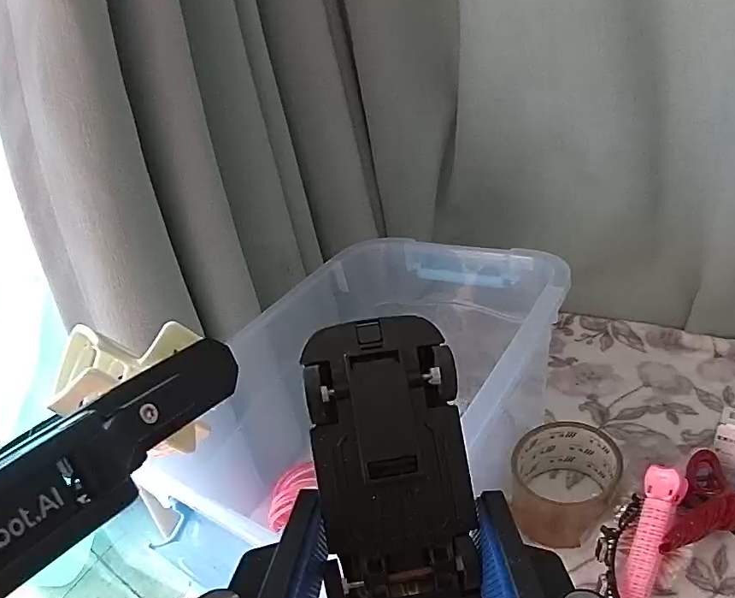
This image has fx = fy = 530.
The camera is separated from the spot at pixel (204, 235) by 39.3 cm.
From the lens, the spot at pixel (203, 127) is about 37.0 cm away.
The spot at pixel (721, 538) sits deeper in the scene than the spot at pixel (202, 375), by 15.6 cm.
Looking through the camera, the spot at pixel (144, 89) is about 33.3 cm away.
